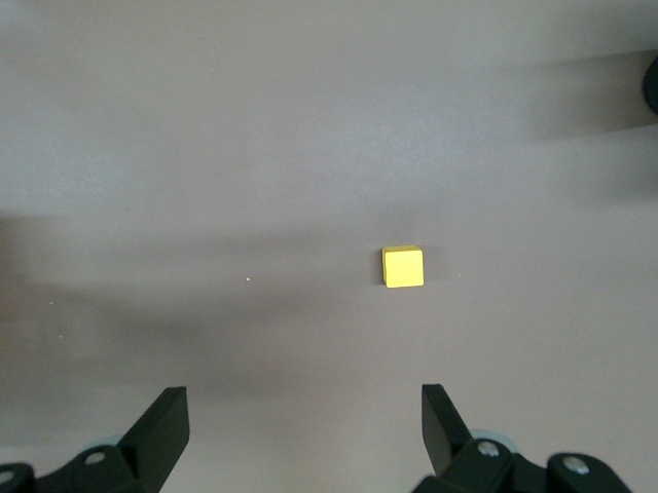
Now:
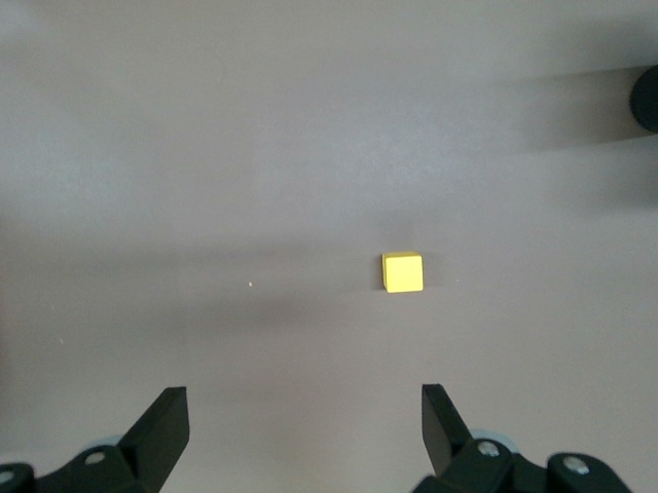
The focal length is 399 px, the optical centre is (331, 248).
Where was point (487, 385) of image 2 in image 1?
[490, 381]
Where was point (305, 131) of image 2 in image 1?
[302, 122]
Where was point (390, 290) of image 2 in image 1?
[389, 285]
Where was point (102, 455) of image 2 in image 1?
on the gripper
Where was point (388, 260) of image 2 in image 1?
[387, 254]
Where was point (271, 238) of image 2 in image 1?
[269, 233]
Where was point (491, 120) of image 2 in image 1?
[496, 109]
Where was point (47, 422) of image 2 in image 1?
[49, 417]
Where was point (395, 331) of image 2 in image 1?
[396, 326]
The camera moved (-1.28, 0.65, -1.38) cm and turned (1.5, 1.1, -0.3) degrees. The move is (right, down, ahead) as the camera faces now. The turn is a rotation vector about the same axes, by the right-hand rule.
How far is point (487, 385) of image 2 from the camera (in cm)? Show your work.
Same point in image 1: (490, 381)
Lens distortion: small
Without the rotation = (490, 381) rotated by (-1.5, -1.1, 0.3) degrees = (482, 392)
Parallax in y = 392 - 385 = 7 px, too small to triangulate
Depth ≈ 61.3 cm
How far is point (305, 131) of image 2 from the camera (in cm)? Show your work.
Same point in image 1: (302, 122)
Lens distortion: small
Without the rotation = (302, 122) rotated by (-1.5, -1.1, 0.3) degrees = (295, 133)
Parallax in x = 295 - 305 = -10 px
Pixels from centre = 295 - 331 = -36 px
Depth = (focal length · move right - pixels from centre · move ahead) / parallax = (399 · (-1.28) - (-36) · (-1.38)) / (-10) = (-510.72 - 49.68) / (-10) = -560.4 / (-10) = 56.0 cm
